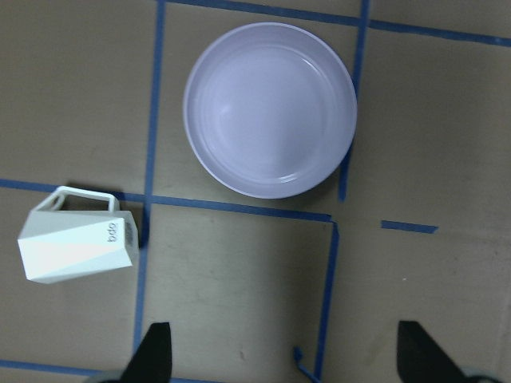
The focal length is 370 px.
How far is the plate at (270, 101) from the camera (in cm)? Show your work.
Real size ≈ 20.1 cm
Edge pixels: (270, 22), (270, 198)
Size in the image = 198 - 22 = 176 px
Distance from the camera = focal length * real size / size in the image = 370 * 20.1 / 176 = 42.3 cm
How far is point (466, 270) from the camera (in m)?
0.484
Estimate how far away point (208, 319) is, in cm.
48.5
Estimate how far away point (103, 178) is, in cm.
46.0
